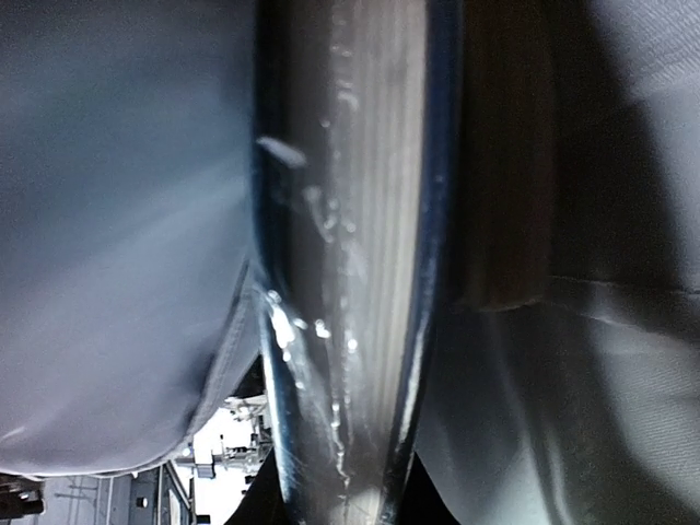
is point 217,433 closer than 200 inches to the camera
yes

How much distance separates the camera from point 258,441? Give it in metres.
Maybe 3.459 metres.

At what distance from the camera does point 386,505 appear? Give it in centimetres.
I'd say 5.9 centimetres.

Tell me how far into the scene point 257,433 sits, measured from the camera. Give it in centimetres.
It's roughly 352.6 centimetres from the lens.

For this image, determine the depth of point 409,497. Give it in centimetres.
Point 409,497 sits about 6.6 centimetres away.

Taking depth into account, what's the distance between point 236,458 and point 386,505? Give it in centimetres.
Around 387.7 centimetres.

